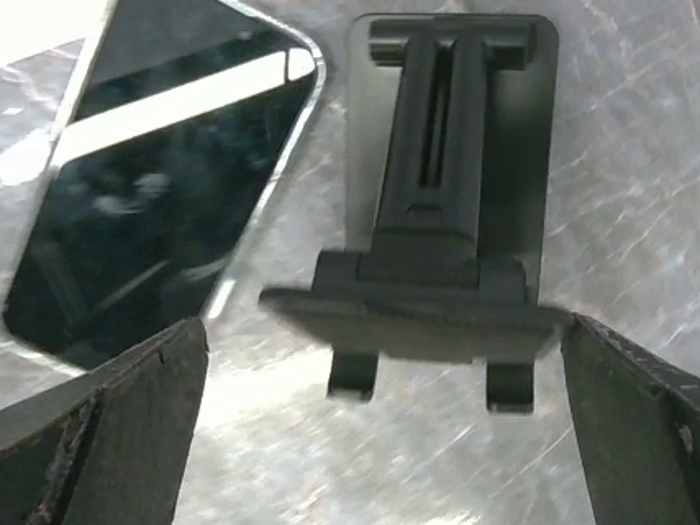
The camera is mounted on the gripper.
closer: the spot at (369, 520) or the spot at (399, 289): The spot at (399, 289)
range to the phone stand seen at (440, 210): 6 inches
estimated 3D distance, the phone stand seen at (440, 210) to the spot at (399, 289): 1 inch
